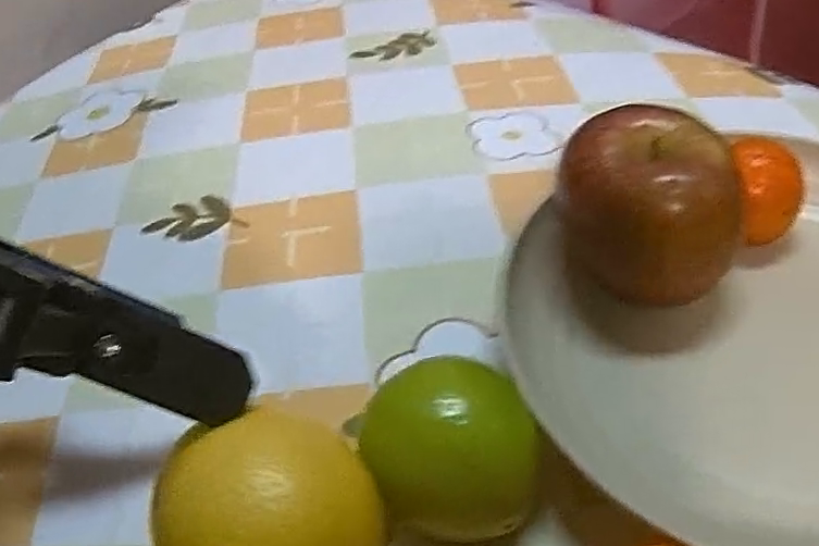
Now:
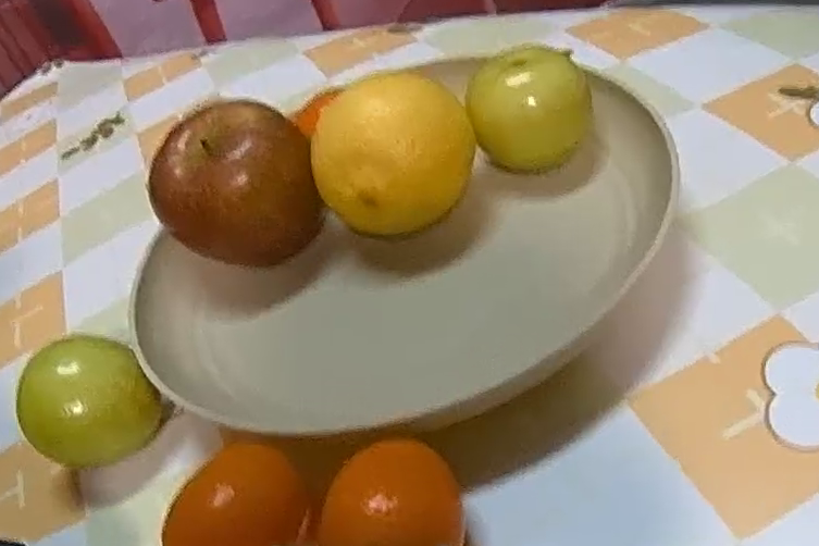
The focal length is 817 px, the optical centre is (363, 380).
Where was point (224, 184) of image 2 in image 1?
[657, 207]
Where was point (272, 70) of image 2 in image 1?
[612, 57]
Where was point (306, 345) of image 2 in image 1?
[688, 422]
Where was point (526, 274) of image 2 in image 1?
out of view
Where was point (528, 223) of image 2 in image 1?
out of view
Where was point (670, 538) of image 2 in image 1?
out of view
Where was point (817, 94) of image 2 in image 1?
out of view
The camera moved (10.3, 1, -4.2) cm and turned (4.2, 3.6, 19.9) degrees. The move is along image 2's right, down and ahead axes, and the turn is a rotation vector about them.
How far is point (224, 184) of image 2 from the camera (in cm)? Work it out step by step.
In image 1: (657, 207)
Lens distortion: too large to triangulate
Depth by eye: about 27.5 cm
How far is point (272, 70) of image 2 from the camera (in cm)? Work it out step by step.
In image 1: (612, 57)
Lens distortion: too large to triangulate
Depth by eye: about 45.4 cm
